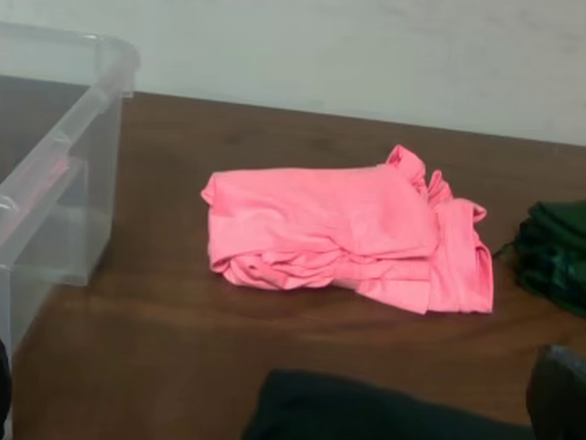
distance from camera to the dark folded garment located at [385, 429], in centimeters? Its depth is about 25.7 centimeters.
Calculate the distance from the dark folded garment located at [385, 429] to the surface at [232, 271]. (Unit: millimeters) I'd say 140 millimeters.
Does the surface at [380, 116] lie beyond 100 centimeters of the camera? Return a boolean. False
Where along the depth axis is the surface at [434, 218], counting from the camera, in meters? Estimated at 0.381 meters.
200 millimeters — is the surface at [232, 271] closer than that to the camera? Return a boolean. False
